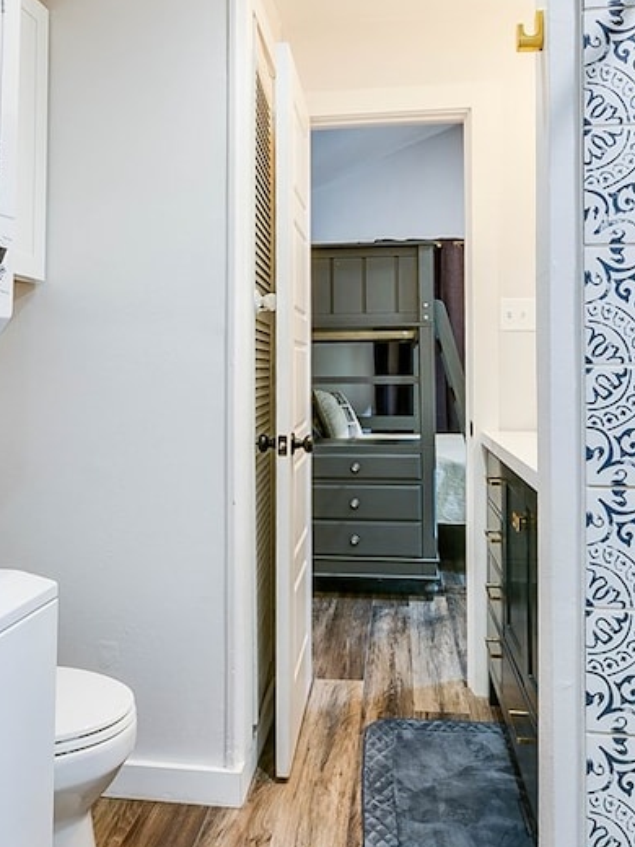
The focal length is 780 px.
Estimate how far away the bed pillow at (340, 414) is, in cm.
412.9
